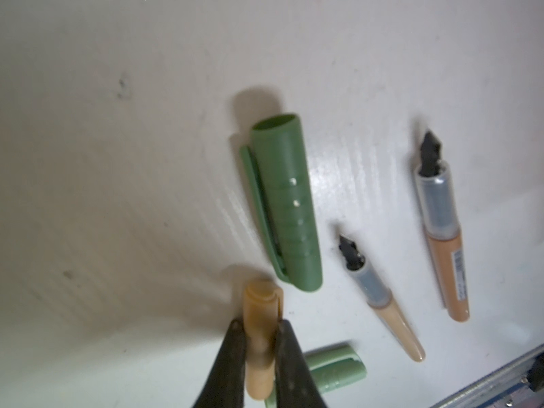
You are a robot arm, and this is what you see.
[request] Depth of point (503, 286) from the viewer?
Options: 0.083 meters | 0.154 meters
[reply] 0.154 meters
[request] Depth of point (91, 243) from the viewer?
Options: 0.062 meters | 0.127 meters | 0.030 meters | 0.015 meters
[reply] 0.062 meters
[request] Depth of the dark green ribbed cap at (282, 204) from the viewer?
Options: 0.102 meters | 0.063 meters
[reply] 0.063 meters
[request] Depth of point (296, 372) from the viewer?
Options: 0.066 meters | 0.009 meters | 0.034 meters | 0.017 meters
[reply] 0.066 meters
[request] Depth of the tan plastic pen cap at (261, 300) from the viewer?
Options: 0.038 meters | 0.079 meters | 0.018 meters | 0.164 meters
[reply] 0.079 meters
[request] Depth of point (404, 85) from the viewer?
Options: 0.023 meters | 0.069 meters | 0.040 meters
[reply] 0.069 meters
